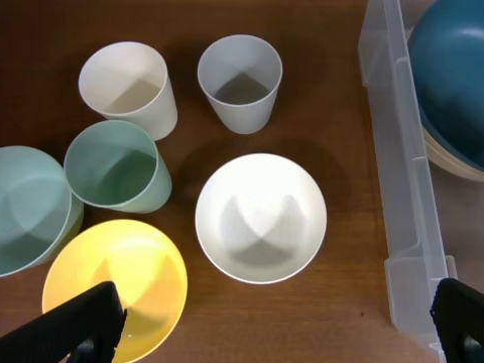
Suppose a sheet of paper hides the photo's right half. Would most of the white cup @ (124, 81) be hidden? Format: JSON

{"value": "no"}

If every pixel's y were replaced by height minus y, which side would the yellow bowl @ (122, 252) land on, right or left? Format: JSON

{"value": "left"}

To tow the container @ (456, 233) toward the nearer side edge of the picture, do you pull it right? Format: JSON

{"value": "yes"}

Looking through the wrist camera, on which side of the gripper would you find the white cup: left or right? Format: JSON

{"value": "left"}

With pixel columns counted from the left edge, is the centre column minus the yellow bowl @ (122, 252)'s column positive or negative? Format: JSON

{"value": "positive"}

